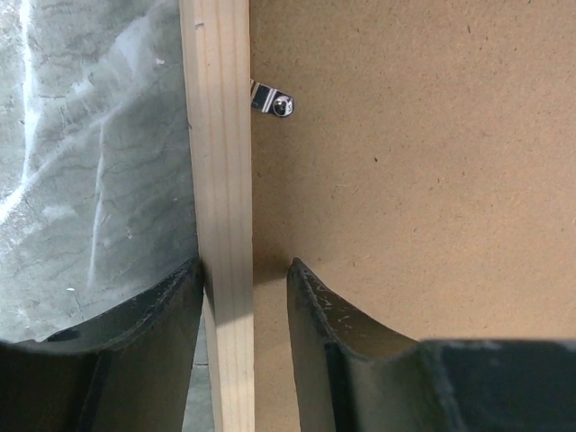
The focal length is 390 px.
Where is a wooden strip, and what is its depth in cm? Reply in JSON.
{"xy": [213, 18], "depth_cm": 10.2}
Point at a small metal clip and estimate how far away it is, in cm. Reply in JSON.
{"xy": [272, 103], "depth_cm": 12.7}
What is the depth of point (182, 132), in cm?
12.7
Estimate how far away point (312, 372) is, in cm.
7.5
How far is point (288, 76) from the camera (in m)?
0.126
